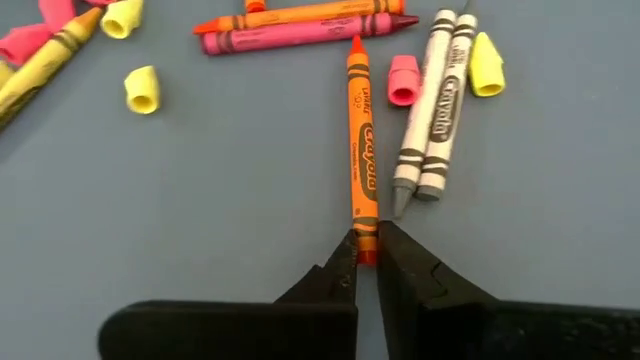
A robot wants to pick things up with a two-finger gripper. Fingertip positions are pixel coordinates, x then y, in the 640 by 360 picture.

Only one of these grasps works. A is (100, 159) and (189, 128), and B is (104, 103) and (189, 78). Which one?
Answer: B

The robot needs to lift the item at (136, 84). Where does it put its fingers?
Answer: [[106, 104], [188, 80]]

